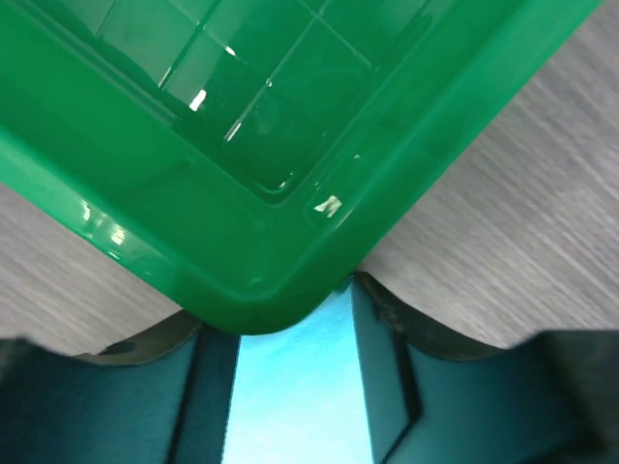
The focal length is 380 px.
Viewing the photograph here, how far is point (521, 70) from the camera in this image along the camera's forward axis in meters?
0.086

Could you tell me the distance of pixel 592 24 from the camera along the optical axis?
0.409 ft

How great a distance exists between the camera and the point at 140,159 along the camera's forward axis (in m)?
0.113

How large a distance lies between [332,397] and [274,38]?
0.488ft

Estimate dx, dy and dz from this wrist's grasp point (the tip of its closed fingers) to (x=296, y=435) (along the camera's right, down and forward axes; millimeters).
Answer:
(-3, 77, 29)

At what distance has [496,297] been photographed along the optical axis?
0.155 m

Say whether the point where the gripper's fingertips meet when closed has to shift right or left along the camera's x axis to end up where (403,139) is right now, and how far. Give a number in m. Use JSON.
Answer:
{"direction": "right", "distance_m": 0.026}

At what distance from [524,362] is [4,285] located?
0.631ft

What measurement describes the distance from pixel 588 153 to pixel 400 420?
125mm

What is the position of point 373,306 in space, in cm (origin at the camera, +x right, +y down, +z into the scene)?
(1.8, 2.0, 10.7)

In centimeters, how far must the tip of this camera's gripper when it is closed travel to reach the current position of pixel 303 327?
2.4

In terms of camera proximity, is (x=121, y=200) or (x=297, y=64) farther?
(x=297, y=64)

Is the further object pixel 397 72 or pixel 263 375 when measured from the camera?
pixel 263 375

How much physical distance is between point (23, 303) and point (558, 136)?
22.3 centimetres

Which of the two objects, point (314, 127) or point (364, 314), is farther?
point (314, 127)

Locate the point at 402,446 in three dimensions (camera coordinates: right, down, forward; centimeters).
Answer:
(1.8, 4.2, 7.4)

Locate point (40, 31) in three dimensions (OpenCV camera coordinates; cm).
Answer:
(-9.2, -6.9, 12.8)

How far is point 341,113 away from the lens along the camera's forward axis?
0.135 m

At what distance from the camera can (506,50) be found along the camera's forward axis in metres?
0.085

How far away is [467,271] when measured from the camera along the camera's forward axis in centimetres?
15.2

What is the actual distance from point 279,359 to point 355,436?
55 mm

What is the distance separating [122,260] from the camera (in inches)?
3.71

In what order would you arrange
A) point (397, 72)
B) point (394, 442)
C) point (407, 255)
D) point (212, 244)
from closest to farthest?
point (394, 442) → point (212, 244) → point (397, 72) → point (407, 255)

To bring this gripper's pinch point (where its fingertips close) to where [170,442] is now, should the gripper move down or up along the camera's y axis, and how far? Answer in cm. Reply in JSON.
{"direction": "down", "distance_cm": 1.8}

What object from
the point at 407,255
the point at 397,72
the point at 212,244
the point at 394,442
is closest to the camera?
the point at 394,442

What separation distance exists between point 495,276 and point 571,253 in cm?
3.0

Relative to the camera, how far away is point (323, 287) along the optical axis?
10.0 cm
